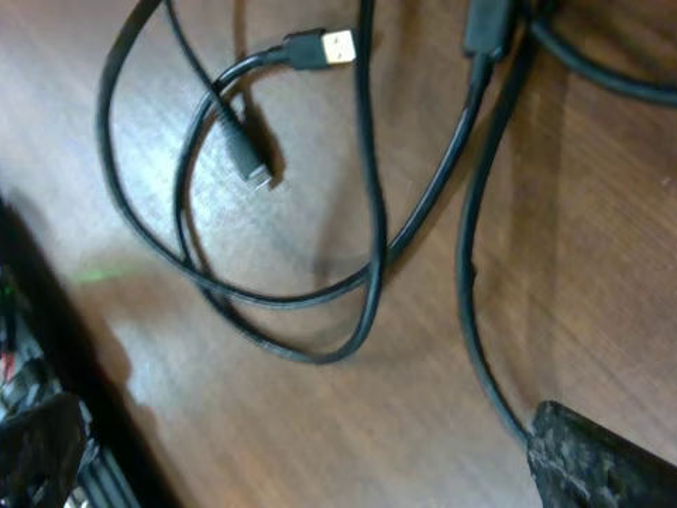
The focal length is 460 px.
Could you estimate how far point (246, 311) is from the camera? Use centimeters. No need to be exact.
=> 24
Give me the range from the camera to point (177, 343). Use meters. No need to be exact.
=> 0.27
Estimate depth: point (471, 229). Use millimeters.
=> 168
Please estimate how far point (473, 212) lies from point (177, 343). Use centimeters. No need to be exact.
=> 19
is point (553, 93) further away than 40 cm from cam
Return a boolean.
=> false
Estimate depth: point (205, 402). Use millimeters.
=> 264
